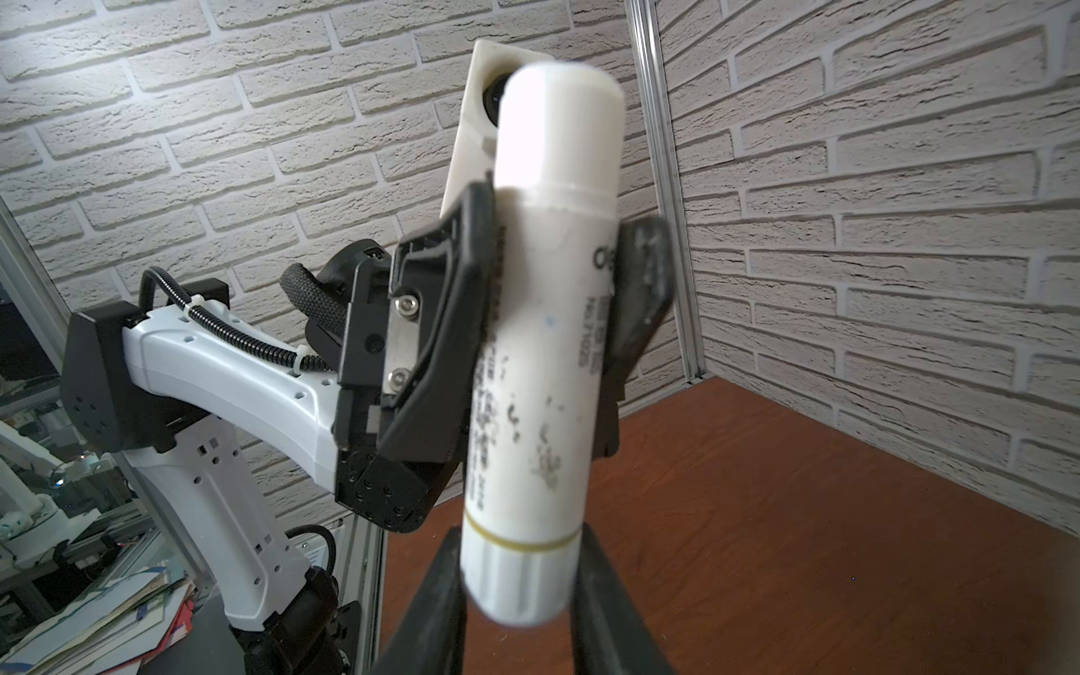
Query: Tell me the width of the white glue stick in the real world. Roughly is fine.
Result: 2 cm
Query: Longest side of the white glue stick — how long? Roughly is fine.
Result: 9 cm
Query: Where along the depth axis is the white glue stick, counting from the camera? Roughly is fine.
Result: 6 cm
